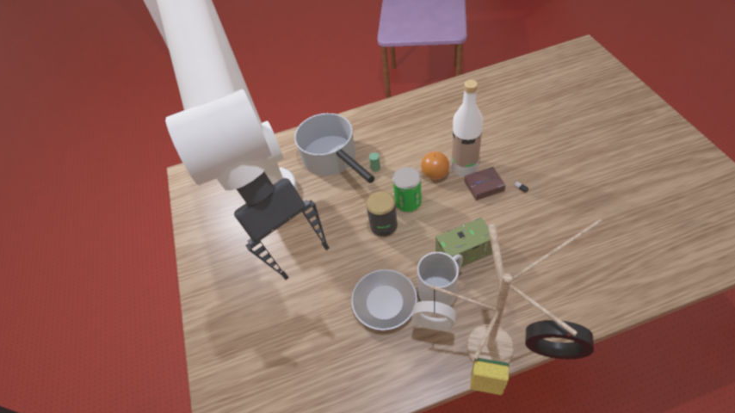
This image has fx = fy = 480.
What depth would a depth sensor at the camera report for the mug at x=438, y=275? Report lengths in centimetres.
~118.1 centimetres
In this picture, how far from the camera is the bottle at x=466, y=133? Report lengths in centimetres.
~122.8 centimetres
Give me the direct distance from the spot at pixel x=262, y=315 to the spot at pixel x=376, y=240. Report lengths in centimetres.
~34.5 centimetres
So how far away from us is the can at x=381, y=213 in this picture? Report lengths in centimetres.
~118.7 centimetres
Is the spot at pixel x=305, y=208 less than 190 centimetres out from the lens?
yes
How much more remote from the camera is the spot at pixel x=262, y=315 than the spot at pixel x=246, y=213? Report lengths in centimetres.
~41.3 centimetres
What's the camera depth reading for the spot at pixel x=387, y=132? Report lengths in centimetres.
~150.2 centimetres
